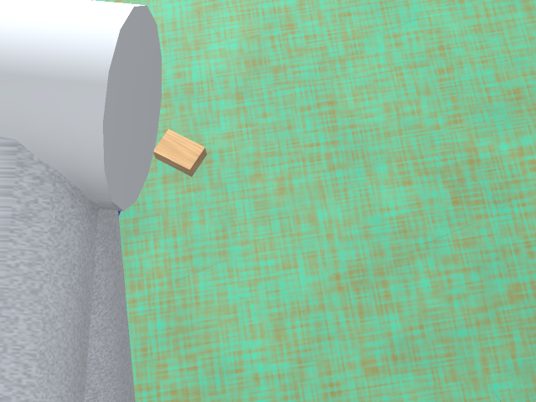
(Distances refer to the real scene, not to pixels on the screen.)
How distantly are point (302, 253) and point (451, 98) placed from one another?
0.622ft

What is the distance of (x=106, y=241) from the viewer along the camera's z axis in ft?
1.254

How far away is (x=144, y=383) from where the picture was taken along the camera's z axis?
71.3 centimetres

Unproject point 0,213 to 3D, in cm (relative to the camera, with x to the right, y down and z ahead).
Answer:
(-9.0, 0.4, 31.6)

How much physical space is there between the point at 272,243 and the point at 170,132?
13.0 cm

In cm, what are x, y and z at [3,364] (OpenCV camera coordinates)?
(-8.6, 5.3, 30.6)

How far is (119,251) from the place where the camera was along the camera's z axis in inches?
15.63

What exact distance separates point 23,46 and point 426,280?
0.476 meters

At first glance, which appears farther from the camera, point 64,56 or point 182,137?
point 182,137

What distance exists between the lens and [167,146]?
30.85 inches

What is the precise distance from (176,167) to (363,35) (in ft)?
0.674

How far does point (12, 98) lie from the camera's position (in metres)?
0.318

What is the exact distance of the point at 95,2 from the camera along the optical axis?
1.102 ft

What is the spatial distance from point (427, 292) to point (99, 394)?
1.208 ft

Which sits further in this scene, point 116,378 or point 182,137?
point 182,137

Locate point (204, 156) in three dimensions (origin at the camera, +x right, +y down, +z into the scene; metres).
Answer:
(-0.053, -0.038, 0.790)

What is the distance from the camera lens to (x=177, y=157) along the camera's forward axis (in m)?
0.779

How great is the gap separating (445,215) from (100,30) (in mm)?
483

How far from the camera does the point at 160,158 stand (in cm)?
78.9

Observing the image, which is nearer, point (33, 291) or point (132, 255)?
point (33, 291)

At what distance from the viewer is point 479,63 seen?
0.814m

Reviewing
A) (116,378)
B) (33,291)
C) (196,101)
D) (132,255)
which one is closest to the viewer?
(33,291)

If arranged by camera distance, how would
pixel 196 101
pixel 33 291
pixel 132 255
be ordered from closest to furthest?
pixel 33 291
pixel 132 255
pixel 196 101
